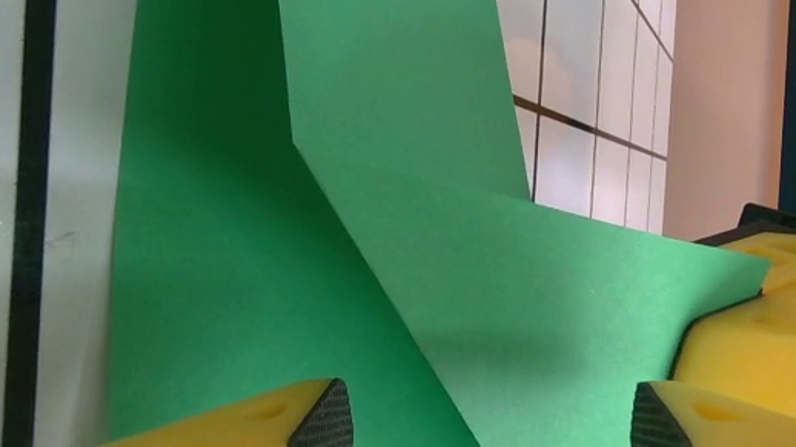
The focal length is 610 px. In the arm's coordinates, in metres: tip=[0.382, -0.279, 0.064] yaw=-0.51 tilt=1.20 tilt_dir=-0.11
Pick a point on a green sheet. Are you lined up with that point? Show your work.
Green sheet: at (317, 6)
Going straight down, the gripper lands at: (229, 356)
Gap right in the picture: about 0.025 m
Gap up in the picture: about 0.069 m
Picture right, in the arm's axes = (cos(yaw), sin(yaw)) = (cos(-0.51), sin(-0.51)) = (0.873, -0.488)
Picture up, in the arm's axes = (-sin(yaw), cos(yaw)) = (0.488, 0.873)
Move = gap right * picture right + gap up * picture up = 0.025 * (0.873, -0.488) + 0.069 * (0.488, 0.873) = (0.055, 0.048) m
Target = tip + move = (0.382, -0.279) + (0.055, 0.048) = (0.437, -0.231) m
Length of the move = sqrt(0.055^2 + 0.048^2) = 0.073 m
Lined up (within 0.02 m)? 0.073 >= 0.02, so no
